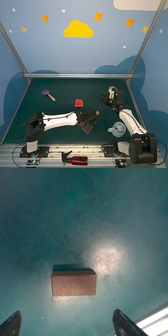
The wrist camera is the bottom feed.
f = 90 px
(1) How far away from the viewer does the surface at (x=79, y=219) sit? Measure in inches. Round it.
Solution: roughly 5 inches
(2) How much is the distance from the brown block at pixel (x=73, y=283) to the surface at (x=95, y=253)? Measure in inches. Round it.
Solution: roughly 2 inches
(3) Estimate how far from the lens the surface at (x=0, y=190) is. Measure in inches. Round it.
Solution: roughly 4 inches
